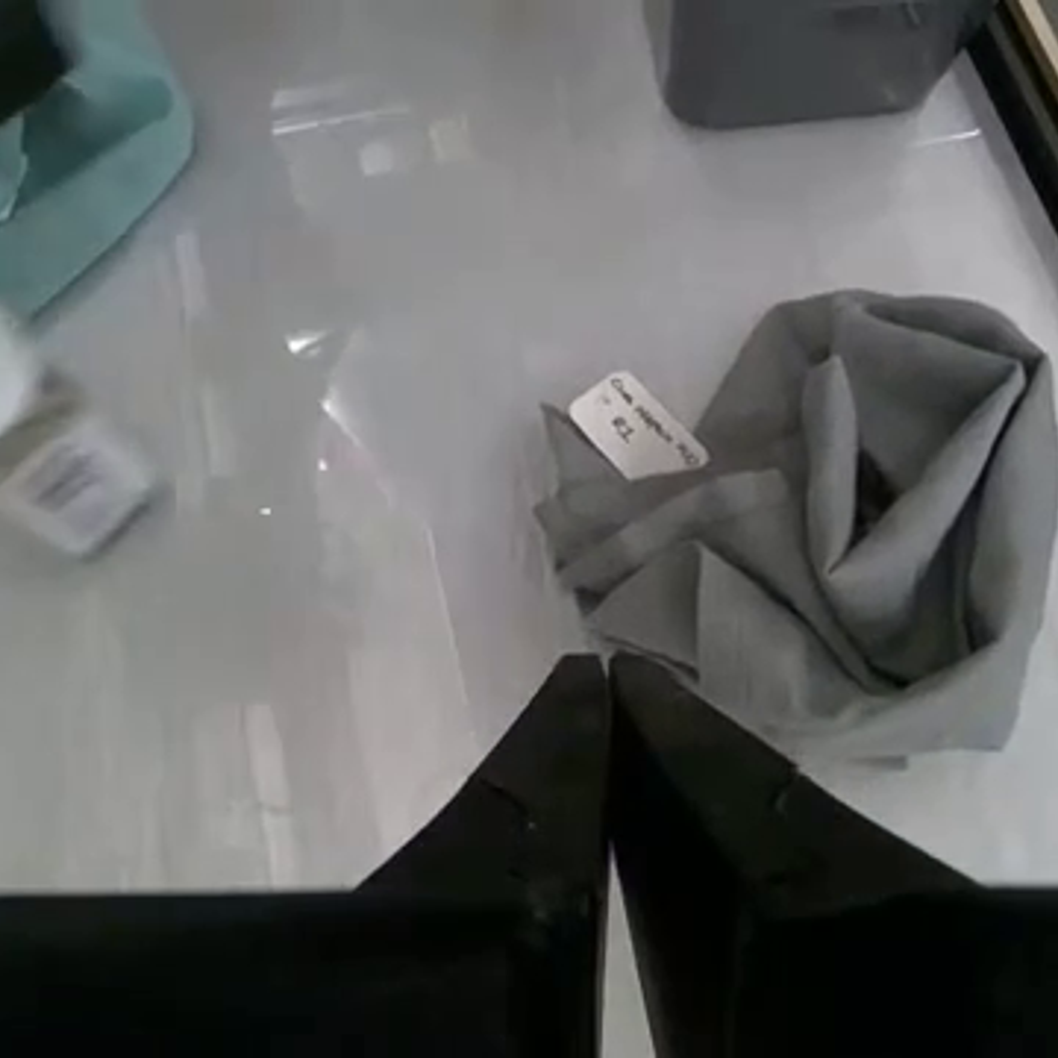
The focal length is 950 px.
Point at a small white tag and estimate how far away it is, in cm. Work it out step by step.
Pixel: (645, 442)
Opposite edges: (594, 389), (677, 473)
Size in the image = √((677 - 594)² + (473 - 389)²) = 118 px
Actual size ≈ 4.5 cm
Distance = focal length × actual size / size in the image = 950 × 4.5 / 118 = 36.2 cm
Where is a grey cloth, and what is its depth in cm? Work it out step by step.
Pixel: (815, 571)
Opposite edges: (539, 506), (1052, 537)
Size in the image = √((1052 - 539)² + (537 - 506)²) = 514 px
Actual size ≈ 16.7 cm
Distance = focal length × actual size / size in the image = 950 × 16.7 / 514 = 30.9 cm
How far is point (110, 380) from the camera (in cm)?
38.6
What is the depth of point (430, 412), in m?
0.382
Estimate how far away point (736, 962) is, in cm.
6.0
